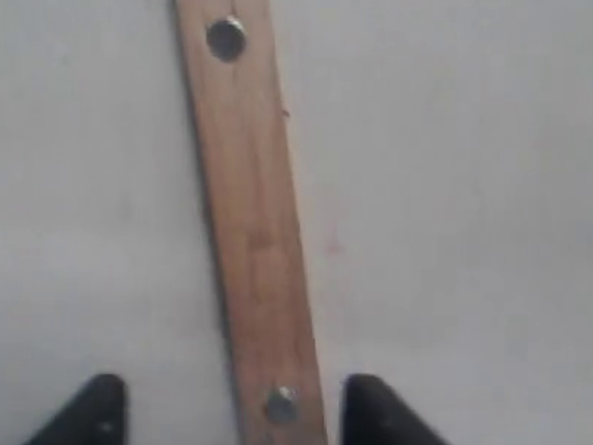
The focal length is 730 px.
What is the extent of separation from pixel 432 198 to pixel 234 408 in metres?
0.06

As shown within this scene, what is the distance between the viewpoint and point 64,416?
0.318 feet

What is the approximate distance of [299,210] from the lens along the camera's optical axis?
0.15m

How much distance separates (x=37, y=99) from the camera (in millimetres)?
147

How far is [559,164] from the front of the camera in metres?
0.15

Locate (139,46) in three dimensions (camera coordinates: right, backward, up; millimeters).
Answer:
(-31, -145, 35)

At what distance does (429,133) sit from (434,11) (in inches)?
0.94

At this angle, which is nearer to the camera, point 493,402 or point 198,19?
point 198,19

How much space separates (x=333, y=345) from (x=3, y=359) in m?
0.07

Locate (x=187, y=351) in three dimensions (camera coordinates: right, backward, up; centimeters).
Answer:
(-2.4, -15.7, -2.8)

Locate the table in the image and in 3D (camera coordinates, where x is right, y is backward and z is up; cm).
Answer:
[541,133], at (4.9, -15.2, 1.8)

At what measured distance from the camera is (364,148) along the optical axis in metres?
0.15

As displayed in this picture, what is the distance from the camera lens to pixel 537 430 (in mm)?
164

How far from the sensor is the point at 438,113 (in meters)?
0.15

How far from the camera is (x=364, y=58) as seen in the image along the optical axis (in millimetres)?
148

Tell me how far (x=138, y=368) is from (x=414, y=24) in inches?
3.63
